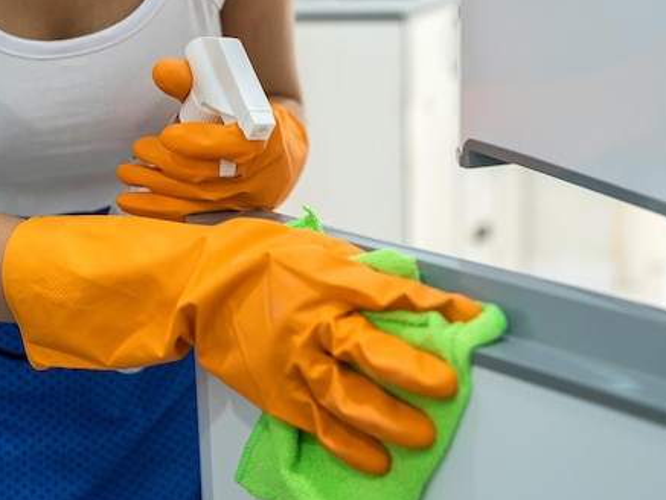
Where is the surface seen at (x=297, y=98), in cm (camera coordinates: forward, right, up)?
(119, -4, 15)

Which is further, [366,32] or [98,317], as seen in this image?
[366,32]

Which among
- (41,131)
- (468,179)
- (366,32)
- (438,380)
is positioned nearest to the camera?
(438,380)

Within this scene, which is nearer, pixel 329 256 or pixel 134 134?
pixel 329 256

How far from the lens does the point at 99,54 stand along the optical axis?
3.23 ft

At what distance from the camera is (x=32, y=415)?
1029 millimetres

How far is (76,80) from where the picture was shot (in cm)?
98

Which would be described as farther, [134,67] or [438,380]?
[134,67]

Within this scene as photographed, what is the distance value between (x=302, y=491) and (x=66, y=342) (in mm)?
193

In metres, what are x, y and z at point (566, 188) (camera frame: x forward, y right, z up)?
(3.44, 0.68, 0.18)

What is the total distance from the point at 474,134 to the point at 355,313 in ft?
0.53

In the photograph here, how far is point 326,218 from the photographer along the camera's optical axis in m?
2.66

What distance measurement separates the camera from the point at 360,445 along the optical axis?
66 centimetres

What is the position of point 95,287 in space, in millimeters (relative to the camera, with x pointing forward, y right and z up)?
(733, -151, -24)

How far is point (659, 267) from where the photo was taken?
324cm

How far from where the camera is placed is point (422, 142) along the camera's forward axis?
265 cm

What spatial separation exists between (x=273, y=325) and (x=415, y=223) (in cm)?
195

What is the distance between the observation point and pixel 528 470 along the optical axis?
612 mm

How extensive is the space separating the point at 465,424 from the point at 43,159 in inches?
21.1

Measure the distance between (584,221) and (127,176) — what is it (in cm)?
278

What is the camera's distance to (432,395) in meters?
0.62

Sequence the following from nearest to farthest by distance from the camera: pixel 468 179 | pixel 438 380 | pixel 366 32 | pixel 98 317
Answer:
1. pixel 438 380
2. pixel 98 317
3. pixel 366 32
4. pixel 468 179

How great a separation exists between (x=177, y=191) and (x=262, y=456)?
23 centimetres
